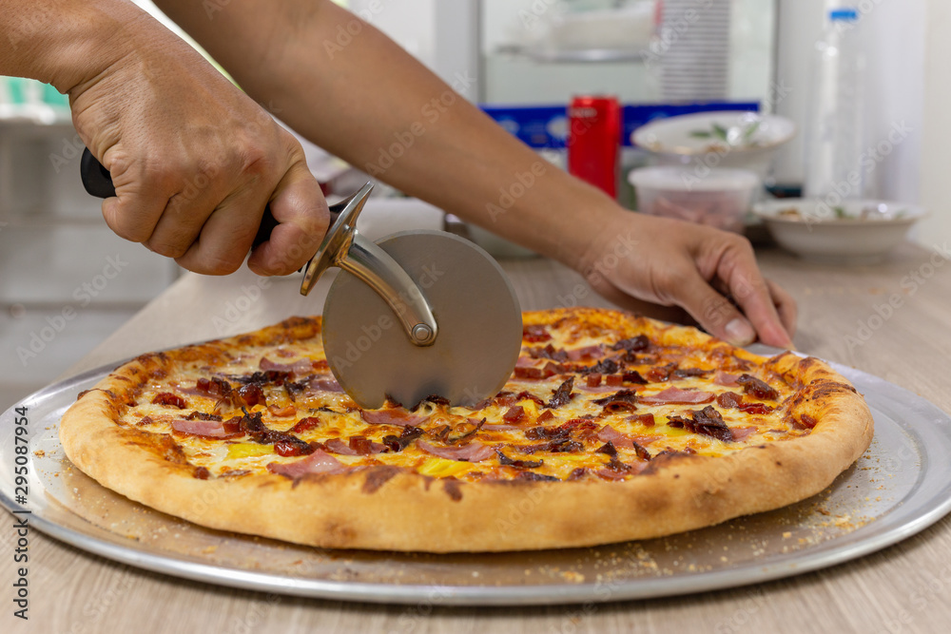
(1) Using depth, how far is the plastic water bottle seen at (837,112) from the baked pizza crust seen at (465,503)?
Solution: ~85.0 cm
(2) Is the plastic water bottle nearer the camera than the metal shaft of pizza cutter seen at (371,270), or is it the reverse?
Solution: The metal shaft of pizza cutter is closest.
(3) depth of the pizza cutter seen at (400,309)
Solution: Maybe 71.8 cm.
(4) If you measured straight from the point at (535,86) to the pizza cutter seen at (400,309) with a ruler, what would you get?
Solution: 106.1 cm
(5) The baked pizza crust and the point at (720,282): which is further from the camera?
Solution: It's the point at (720,282).
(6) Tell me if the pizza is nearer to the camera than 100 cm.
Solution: Yes.
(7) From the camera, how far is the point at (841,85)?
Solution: 130.4 cm, roughly.
